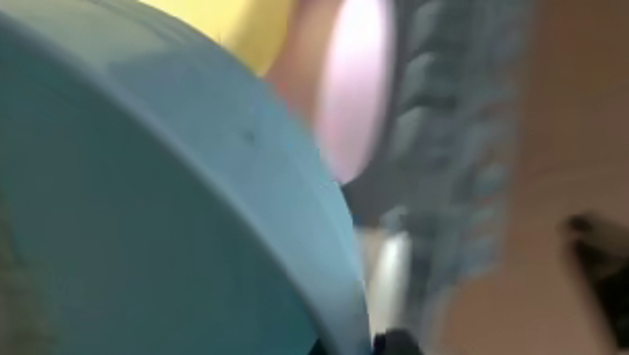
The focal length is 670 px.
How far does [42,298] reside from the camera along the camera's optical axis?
142mm

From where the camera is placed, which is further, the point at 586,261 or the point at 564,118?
the point at 564,118

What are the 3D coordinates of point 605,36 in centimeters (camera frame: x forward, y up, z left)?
(99.4, 21.8, -45.1)

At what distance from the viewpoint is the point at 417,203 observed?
0.47 m

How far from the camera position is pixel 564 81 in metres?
1.02

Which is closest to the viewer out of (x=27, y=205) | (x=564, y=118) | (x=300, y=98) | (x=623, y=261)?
(x=27, y=205)

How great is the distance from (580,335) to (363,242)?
2.679 feet

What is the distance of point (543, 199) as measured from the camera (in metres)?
1.05

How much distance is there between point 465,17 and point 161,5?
26.2cm

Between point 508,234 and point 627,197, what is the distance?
192mm

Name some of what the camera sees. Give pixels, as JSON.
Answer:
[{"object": "bowl", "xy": [157, 166]}]

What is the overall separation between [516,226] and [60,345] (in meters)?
0.99

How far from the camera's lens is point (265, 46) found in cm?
32.4

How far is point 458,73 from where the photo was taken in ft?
1.54

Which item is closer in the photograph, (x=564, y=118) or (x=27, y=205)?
(x=27, y=205)

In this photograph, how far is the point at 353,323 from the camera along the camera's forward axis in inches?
3.23

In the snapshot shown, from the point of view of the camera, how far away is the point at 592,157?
3.331ft

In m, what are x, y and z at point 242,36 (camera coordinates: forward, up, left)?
(0.322, 0.068, 0.034)
